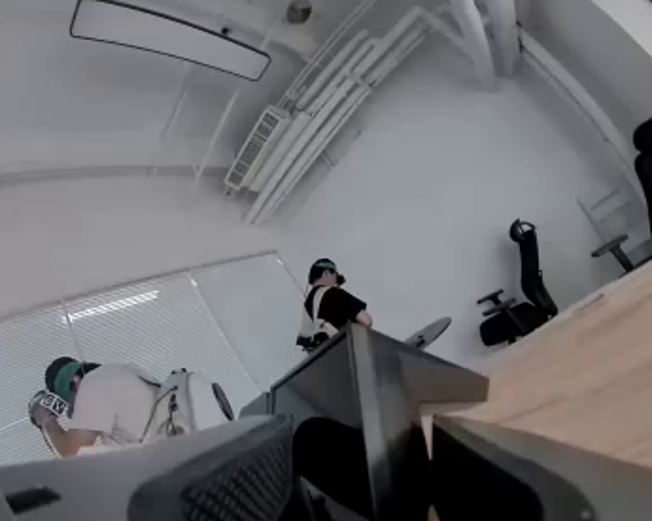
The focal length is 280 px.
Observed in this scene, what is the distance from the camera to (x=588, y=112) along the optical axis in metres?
1.235

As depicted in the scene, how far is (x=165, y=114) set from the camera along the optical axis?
2.230 meters

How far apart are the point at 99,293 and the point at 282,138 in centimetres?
195.9

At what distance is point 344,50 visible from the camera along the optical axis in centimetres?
209.5

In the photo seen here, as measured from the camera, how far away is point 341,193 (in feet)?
9.426

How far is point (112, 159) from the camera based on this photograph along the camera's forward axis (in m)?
2.243

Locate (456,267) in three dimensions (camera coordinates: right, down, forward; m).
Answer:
(1.106, 0.049, 2.272)

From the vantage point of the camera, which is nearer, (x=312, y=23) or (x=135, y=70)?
(x=135, y=70)

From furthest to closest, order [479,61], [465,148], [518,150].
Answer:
[465,148] → [518,150] → [479,61]

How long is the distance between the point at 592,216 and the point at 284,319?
279.7cm

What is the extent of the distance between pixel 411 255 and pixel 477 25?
1.816 meters

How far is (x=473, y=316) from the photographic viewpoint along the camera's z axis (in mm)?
2210

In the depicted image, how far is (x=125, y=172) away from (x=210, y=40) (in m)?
1.805

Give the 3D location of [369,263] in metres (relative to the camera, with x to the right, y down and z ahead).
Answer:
(0.421, 0.026, 2.750)

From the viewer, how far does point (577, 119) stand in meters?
1.552

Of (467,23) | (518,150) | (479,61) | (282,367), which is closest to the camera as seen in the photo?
(467,23)

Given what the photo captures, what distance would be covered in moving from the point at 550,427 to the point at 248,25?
2.619m

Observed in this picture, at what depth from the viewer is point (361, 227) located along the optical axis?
2.767 metres

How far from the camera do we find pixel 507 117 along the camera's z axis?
188.8 cm

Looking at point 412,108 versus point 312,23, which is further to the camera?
point 412,108

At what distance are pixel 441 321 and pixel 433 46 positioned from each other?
95.54 inches

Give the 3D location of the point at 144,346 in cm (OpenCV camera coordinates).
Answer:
(-134.7, 61.1, 190.0)

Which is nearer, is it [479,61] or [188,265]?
[479,61]
